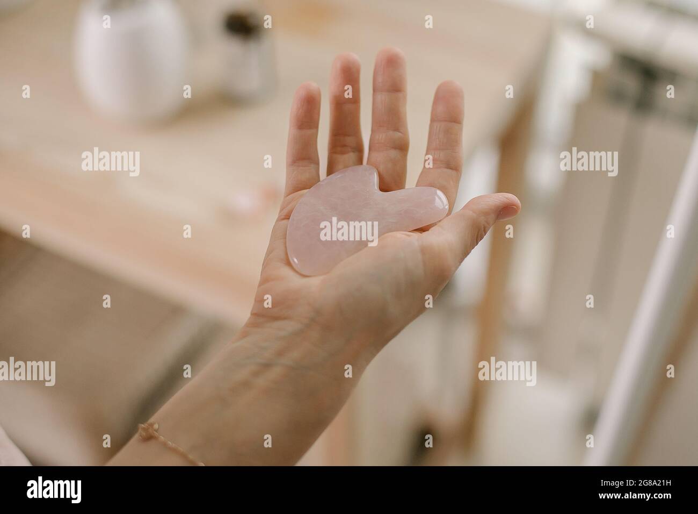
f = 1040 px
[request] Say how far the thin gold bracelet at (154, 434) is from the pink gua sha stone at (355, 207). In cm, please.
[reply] My estimate is 14.6cm.
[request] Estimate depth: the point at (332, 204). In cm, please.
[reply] About 51.7cm.
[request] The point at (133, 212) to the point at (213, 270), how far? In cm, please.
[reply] It comes to 7.7cm.
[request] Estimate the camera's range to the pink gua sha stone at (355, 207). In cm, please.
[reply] Approximately 51.6cm.
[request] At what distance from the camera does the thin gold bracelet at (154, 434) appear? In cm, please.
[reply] About 46.5cm from the camera.
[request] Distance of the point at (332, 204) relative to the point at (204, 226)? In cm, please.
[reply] Straight line: 22.1cm.
